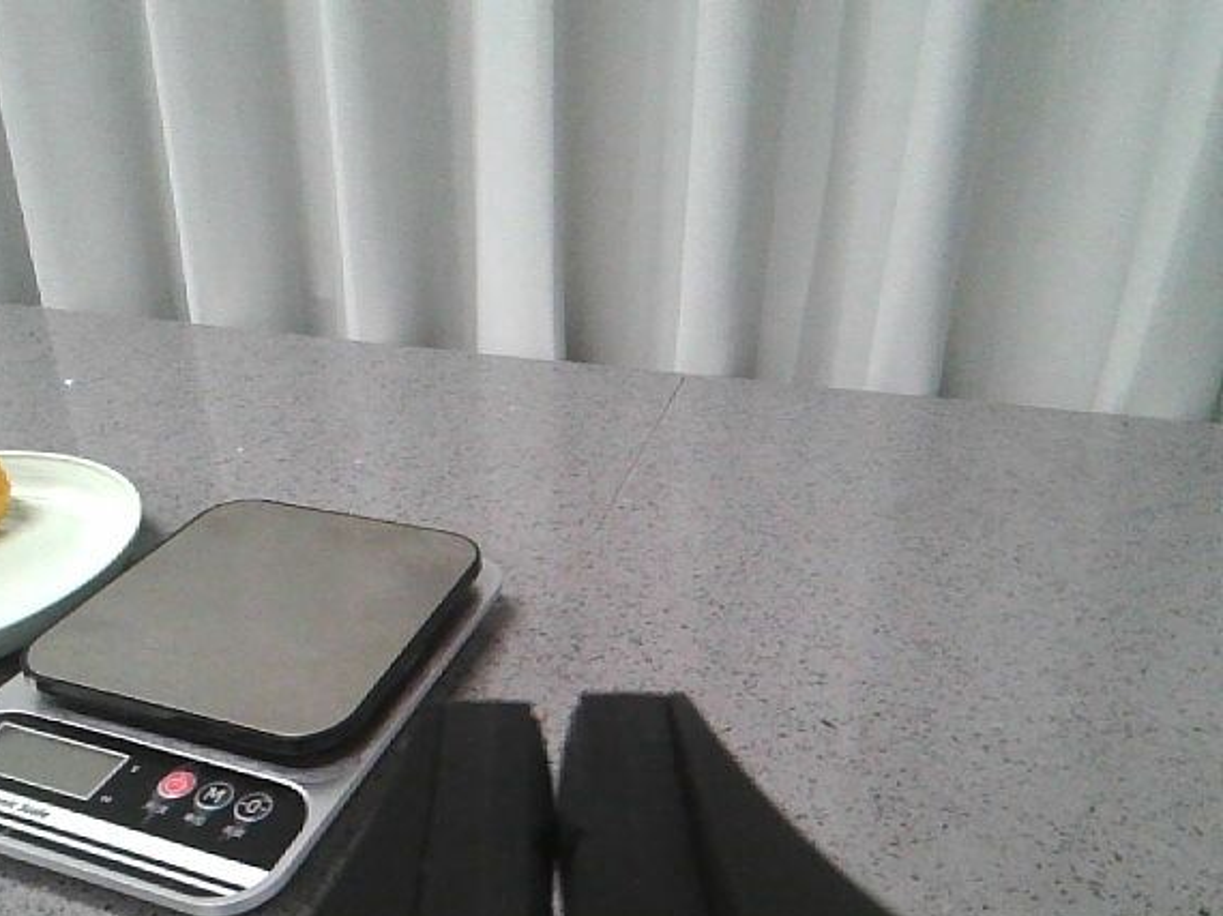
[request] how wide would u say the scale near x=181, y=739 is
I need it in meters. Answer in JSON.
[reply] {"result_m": 0.195}
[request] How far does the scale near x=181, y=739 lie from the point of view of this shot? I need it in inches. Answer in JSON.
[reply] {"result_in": 14.5}
